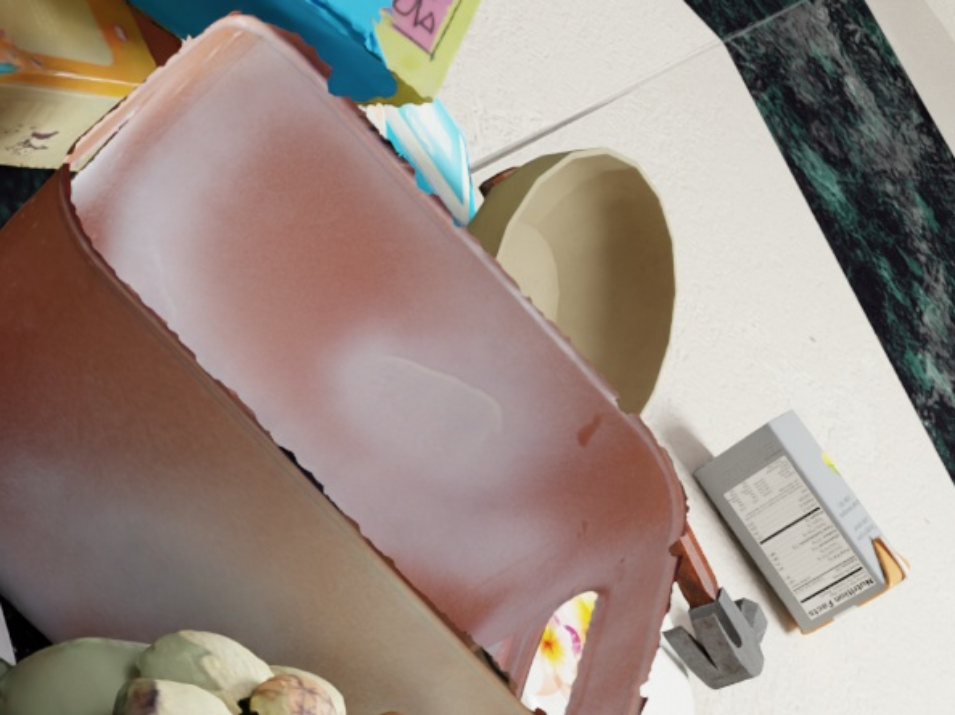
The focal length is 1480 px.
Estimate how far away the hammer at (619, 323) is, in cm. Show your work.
Edges: (526, 165), (764, 665)
Real size across the view ~ 29.4 cm
Size in pixels = sqrt((764 - 526)**2 + (665 - 165)**2) = 554 px
Depth = focal length * real size / size in pixels = 1480 * 29.4 / 554 = 78.5 cm
